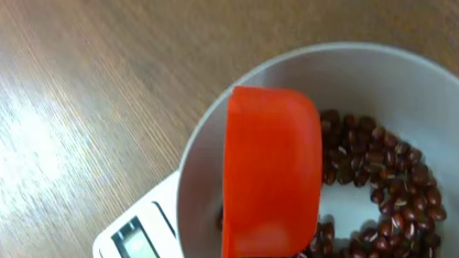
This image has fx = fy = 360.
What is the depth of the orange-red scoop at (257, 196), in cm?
11.0
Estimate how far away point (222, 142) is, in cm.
15.4
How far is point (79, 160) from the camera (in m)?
0.270
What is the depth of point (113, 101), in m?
0.269
